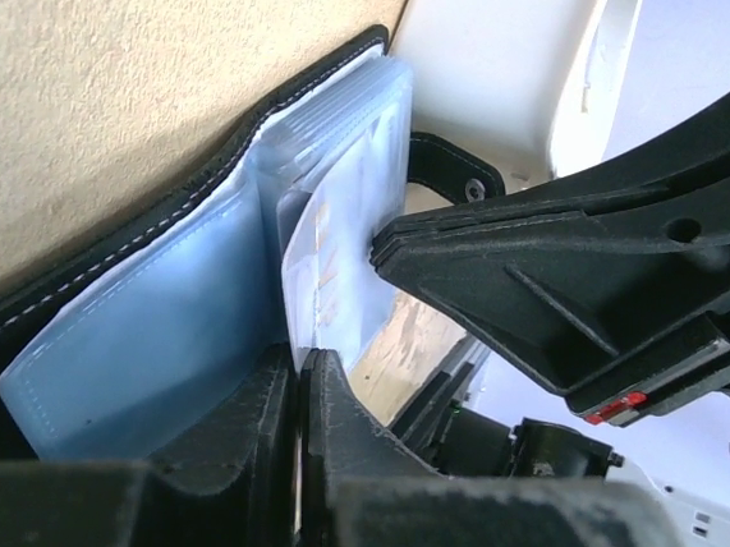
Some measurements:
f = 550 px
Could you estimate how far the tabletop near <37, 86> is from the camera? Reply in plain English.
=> The range from the camera to the tabletop near <37, 86> is 79 mm.
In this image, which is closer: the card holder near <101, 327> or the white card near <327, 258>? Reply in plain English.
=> Of the white card near <327, 258> and the card holder near <101, 327>, the one nearer the lens is the card holder.
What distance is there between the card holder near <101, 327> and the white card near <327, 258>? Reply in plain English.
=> The real-world distance between the card holder near <101, 327> and the white card near <327, 258> is approximately 65 mm.
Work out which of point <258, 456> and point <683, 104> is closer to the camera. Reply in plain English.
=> Depth-wise, of point <258, 456> and point <683, 104>, the nearer is point <258, 456>.
